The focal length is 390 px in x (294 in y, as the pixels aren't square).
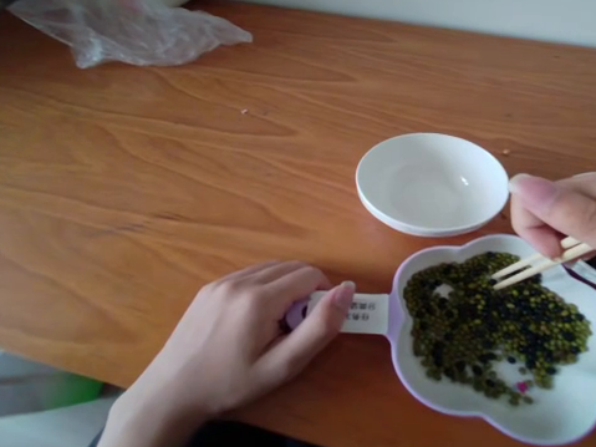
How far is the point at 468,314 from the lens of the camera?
0.909 feet

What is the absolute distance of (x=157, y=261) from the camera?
0.345 meters

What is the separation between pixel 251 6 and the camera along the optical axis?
1.778ft

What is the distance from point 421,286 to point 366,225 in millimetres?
76

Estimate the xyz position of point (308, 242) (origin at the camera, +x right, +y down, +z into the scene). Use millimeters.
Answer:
(10, 18, 331)

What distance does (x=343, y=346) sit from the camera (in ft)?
0.950

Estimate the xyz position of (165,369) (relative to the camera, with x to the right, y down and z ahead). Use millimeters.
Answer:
(-70, 103, 264)

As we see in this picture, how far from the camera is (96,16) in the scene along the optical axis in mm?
480

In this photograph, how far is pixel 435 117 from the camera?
378 mm

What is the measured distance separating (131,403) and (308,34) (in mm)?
520

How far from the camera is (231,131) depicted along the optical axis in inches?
16.10

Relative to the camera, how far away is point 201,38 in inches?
18.29

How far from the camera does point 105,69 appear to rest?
0.489 metres

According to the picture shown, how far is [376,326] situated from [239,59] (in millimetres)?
436

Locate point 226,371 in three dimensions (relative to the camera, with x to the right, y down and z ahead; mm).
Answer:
(-35, 101, 248)
